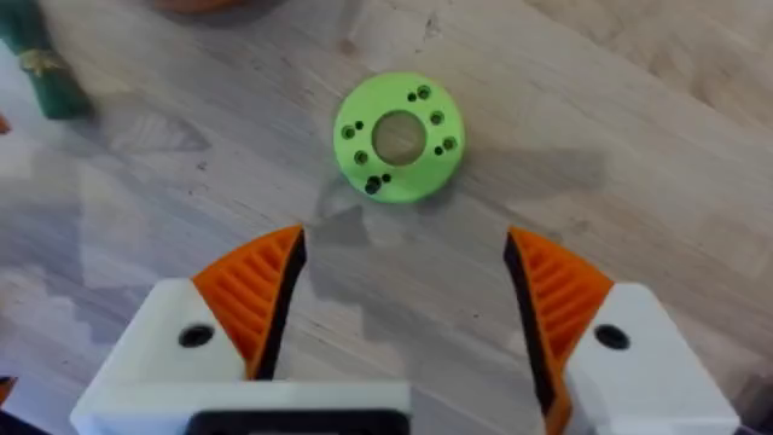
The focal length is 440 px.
| the lime green round disc @ x=395, y=92 depth value | 11.5 inches |
| width of the lime green round disc @ x=395, y=92 | 3.4 inches |
